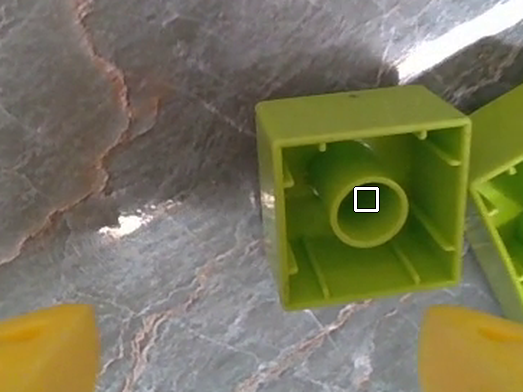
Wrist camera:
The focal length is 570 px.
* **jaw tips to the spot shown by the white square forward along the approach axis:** 15 millimetres
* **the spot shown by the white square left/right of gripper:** right
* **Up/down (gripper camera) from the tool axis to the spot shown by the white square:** up
